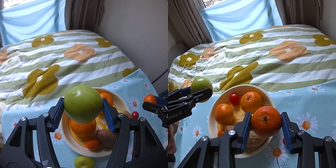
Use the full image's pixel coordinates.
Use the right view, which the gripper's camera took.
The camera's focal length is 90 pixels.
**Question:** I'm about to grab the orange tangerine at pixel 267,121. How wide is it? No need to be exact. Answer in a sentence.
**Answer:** I'd put it at 0.03 metres.

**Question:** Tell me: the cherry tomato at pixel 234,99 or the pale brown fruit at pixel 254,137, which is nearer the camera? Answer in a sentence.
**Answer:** The pale brown fruit is the nearer one.

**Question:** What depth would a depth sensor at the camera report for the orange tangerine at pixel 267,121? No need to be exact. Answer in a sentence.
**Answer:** The orange tangerine at pixel 267,121 sits about 0.10 metres away.

